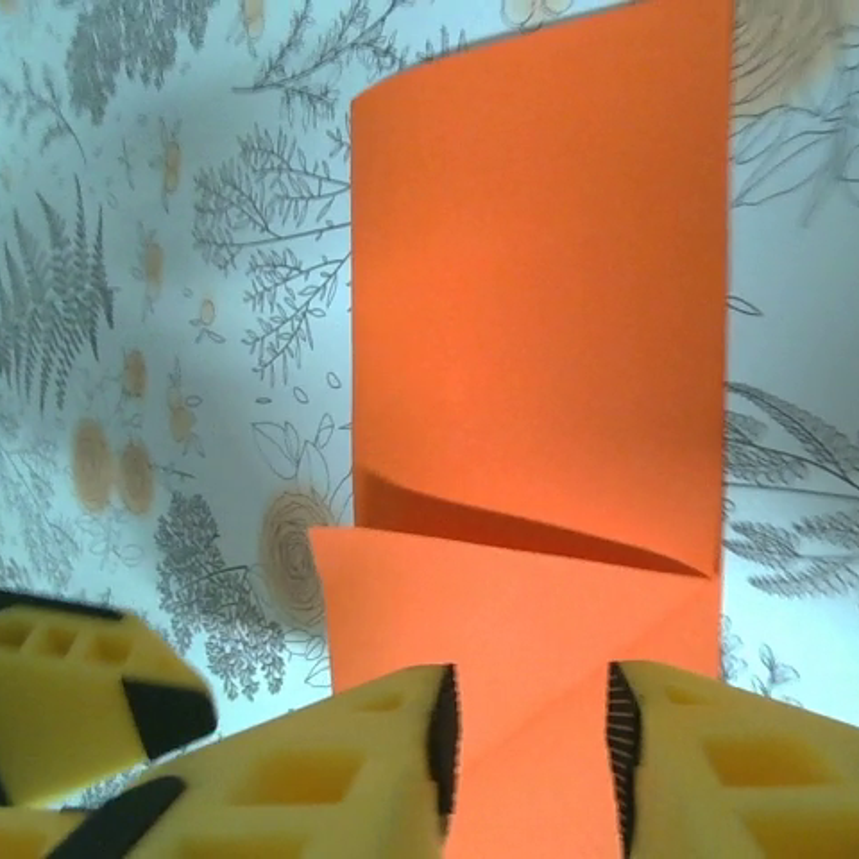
Relative to the gripper's fingertips, the paper at 539,289 is positioned 0.2 centimetres to the right, 3.7 centimetres up and 7.4 centimetres forward.
